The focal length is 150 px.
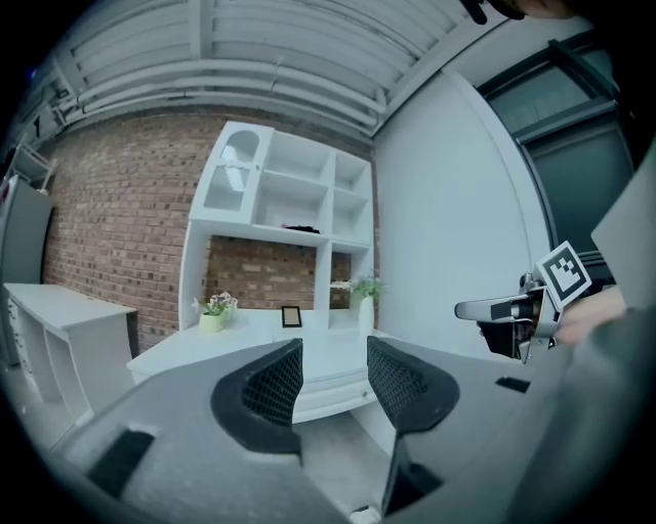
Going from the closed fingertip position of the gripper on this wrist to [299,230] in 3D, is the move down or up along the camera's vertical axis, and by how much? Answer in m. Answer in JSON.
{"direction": "up", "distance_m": 0.215}

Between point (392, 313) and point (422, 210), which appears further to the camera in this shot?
point (392, 313)

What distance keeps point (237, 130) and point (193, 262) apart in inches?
30.47

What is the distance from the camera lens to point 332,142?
1.277 metres

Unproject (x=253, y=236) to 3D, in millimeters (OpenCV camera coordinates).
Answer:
(-456, -149, 836)

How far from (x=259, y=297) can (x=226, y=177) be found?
0.716 meters

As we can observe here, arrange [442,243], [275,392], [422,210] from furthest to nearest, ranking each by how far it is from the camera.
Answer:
[422,210]
[442,243]
[275,392]

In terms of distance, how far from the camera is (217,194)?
0.606 metres

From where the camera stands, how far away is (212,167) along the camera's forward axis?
58.9cm

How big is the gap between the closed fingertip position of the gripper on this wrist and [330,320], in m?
0.867

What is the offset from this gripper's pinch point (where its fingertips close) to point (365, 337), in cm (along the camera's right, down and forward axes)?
(14.9, 30.3, 57.7)

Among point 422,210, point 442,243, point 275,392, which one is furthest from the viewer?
point 422,210

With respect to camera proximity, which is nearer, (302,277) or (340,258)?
(302,277)

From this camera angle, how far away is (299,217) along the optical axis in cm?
101.3

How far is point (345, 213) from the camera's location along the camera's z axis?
3.765 ft

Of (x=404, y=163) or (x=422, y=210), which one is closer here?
(x=422, y=210)

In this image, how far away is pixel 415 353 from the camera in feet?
0.248

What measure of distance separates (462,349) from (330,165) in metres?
1.335

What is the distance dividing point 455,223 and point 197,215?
1341 mm

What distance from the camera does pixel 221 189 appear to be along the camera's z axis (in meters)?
0.615

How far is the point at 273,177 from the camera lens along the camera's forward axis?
30.03 inches

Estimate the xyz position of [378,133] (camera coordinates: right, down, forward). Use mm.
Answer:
(529, -1480, 1431)

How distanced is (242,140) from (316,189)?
0.523 metres

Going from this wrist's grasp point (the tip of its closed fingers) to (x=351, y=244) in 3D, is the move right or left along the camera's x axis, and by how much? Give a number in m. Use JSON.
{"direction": "right", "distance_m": 0.099}

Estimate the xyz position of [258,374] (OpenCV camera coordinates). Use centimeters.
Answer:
(-3.6, 5.4, 6.1)

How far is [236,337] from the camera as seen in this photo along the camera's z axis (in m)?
0.575

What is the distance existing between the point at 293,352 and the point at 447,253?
3.271 feet
